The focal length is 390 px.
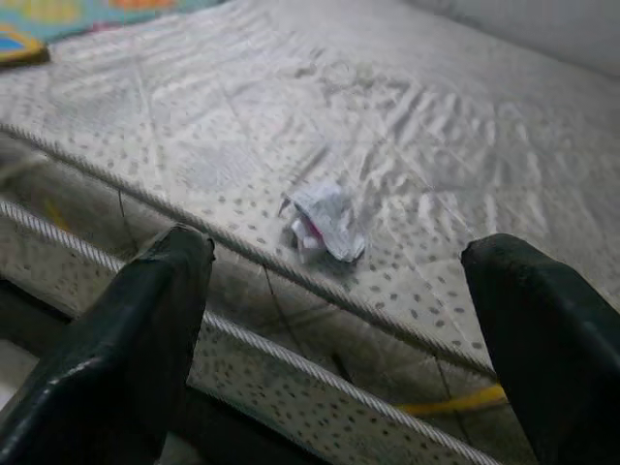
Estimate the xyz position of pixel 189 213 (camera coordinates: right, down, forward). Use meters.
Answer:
(-0.103, -0.014, 0.338)

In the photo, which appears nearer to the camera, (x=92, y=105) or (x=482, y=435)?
(x=482, y=435)

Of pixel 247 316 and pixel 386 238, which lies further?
pixel 386 238

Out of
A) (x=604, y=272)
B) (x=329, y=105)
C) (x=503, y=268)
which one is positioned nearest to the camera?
(x=503, y=268)

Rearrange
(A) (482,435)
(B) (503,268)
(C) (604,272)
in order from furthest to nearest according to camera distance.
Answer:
(C) (604,272) > (A) (482,435) > (B) (503,268)

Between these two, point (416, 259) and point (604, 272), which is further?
point (604, 272)

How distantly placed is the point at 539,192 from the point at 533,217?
3.01 inches

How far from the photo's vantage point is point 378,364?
0.999 ft

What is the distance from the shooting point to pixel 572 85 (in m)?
1.024

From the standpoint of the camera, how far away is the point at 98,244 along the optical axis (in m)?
0.351

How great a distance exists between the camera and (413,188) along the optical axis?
45.4 centimetres

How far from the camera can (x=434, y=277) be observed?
13.80 inches

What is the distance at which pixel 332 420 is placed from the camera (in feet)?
1.155

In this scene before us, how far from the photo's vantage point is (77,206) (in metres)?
0.348

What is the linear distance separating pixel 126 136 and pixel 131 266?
1.238ft

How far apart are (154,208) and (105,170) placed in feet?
0.204

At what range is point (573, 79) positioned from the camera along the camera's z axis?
1.078 metres

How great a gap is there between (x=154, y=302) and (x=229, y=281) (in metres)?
0.260

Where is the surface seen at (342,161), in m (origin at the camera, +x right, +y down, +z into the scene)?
(0.037, -0.080, 0.460)

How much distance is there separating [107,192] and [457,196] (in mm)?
370

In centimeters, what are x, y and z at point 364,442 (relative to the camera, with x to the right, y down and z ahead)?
(4.8, 18.6, 34.9)

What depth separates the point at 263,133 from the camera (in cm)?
46.6

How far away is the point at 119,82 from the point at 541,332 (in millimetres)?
530
